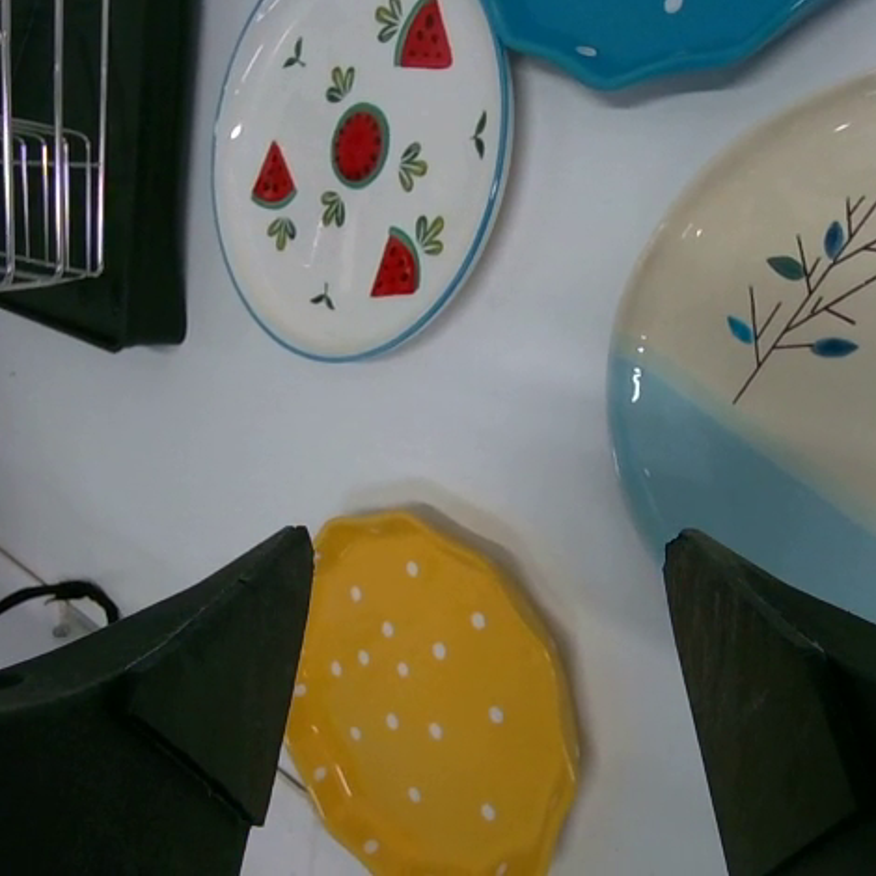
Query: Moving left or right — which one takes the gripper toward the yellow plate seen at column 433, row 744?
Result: left
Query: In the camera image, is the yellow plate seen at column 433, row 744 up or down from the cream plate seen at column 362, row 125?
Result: down
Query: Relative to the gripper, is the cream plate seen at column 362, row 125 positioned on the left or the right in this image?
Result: left
